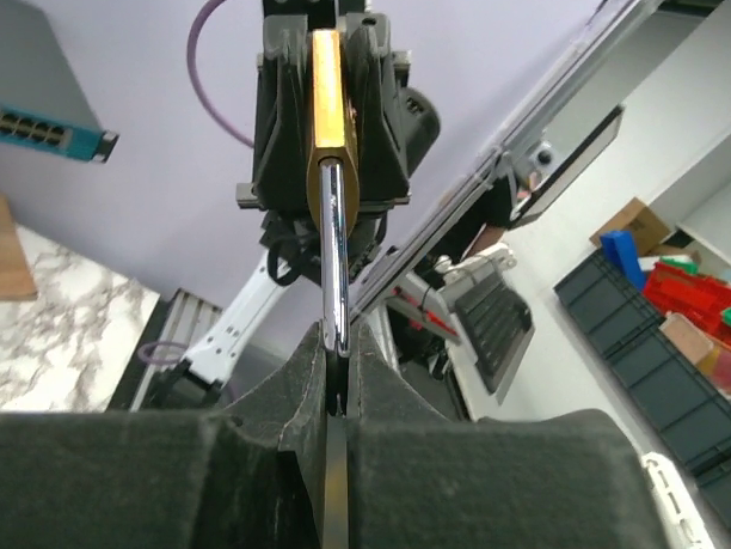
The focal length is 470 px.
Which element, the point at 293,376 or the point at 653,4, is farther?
the point at 653,4

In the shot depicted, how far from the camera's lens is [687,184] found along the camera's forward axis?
2647 mm

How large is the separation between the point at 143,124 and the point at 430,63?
453 millimetres

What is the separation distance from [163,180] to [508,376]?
2.136 feet

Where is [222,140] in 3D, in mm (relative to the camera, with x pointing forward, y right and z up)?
(749, -230, 215)

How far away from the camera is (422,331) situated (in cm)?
177.0

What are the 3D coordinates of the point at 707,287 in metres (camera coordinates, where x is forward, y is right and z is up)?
(2.221, 1.635, -0.063)

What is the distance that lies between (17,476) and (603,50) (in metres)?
0.818

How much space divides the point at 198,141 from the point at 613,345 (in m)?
2.284

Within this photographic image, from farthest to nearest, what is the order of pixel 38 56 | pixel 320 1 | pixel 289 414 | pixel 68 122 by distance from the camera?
pixel 38 56 → pixel 68 122 → pixel 320 1 → pixel 289 414

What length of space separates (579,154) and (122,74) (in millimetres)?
665

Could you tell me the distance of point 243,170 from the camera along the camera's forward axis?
30.69 inches

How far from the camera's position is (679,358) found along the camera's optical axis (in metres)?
2.073

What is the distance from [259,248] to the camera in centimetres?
86.4

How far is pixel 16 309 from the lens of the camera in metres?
0.650

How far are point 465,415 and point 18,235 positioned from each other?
2.676 metres

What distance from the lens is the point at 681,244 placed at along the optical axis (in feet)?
8.908

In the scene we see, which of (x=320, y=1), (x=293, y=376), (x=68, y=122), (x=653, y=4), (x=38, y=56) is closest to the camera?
(x=293, y=376)

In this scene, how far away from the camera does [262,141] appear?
0.629 feet

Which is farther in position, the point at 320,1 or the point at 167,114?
the point at 167,114

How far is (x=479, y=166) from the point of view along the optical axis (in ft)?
2.530

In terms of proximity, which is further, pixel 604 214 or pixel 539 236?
pixel 539 236

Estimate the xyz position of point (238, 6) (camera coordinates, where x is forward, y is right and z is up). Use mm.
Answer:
(655, -180, 378)
